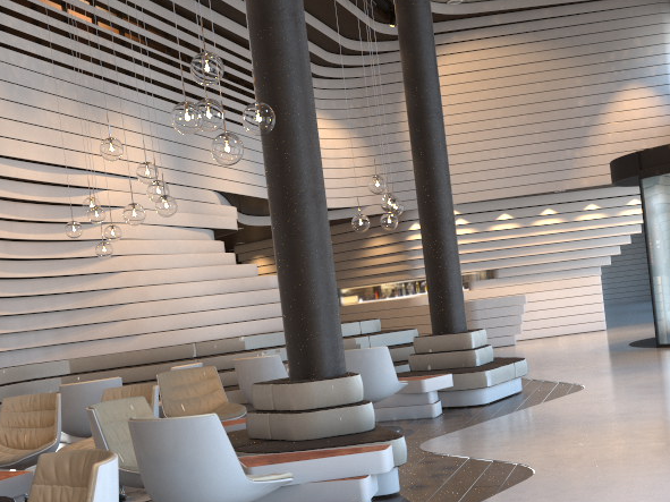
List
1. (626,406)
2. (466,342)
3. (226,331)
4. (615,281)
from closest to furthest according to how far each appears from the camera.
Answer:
(626,406)
(466,342)
(226,331)
(615,281)

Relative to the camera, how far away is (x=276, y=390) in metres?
6.27

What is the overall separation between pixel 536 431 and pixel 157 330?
199 inches

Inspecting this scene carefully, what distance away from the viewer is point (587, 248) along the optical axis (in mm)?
20030

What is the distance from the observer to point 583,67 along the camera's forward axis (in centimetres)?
1843

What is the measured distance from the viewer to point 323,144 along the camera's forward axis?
18.3 m

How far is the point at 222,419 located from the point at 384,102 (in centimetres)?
1161

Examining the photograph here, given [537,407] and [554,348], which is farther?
[554,348]

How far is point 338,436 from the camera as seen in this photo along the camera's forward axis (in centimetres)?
609

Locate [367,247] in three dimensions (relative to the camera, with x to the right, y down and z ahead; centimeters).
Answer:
(65, -5, 1996)

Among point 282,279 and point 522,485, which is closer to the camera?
point 522,485

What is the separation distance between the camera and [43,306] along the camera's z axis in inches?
412

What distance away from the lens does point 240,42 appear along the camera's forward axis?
15340 mm

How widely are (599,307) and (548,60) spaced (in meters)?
4.92

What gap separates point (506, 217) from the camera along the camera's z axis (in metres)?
19.1

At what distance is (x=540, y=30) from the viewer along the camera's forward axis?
18.5 m

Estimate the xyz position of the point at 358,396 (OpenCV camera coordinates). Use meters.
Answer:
(0.15, 0.91, 6.23)

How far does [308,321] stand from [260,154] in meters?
9.36

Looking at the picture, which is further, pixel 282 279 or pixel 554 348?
pixel 554 348

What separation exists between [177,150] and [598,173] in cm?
874

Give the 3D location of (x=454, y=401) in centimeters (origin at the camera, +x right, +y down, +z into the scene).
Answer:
(117, 149, 983)

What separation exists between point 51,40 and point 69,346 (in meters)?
3.22

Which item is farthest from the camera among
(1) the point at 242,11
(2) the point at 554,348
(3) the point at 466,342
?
(2) the point at 554,348
